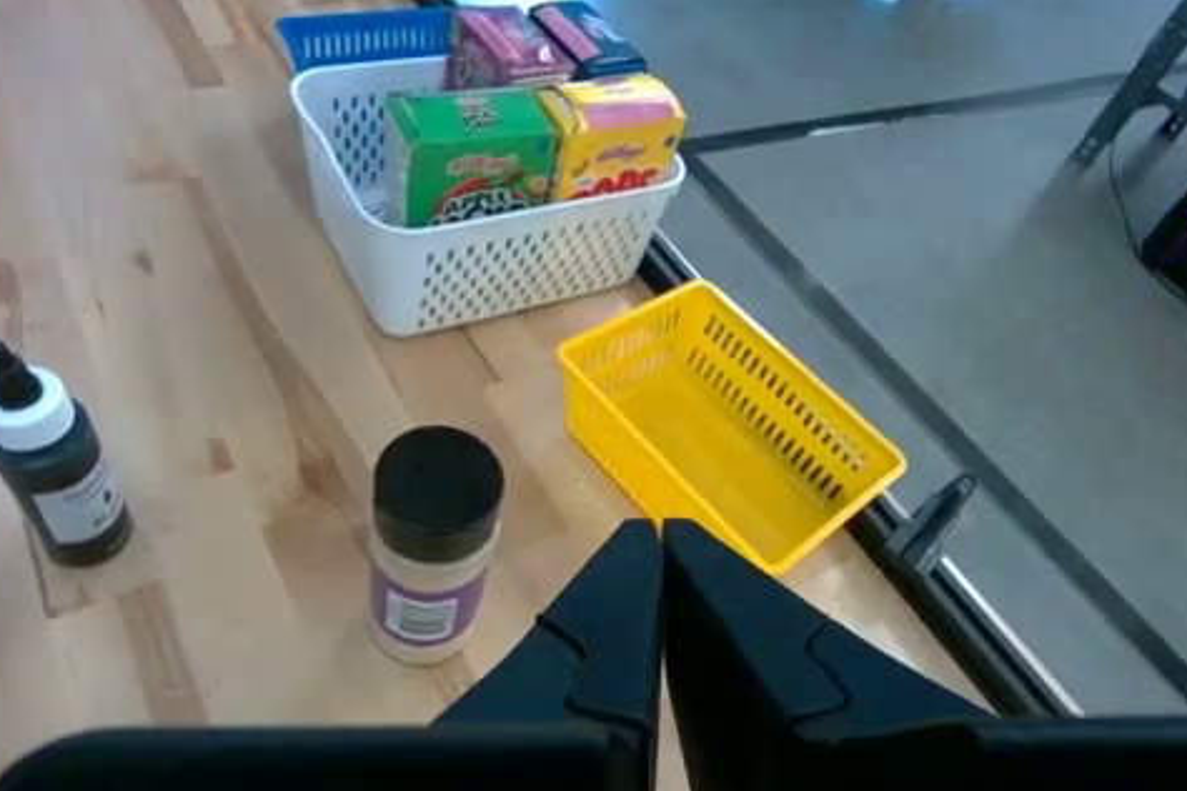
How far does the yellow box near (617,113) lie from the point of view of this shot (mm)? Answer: 410
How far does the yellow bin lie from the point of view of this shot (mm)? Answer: 454
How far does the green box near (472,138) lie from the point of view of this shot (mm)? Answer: 376
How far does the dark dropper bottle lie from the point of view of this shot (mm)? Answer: 281
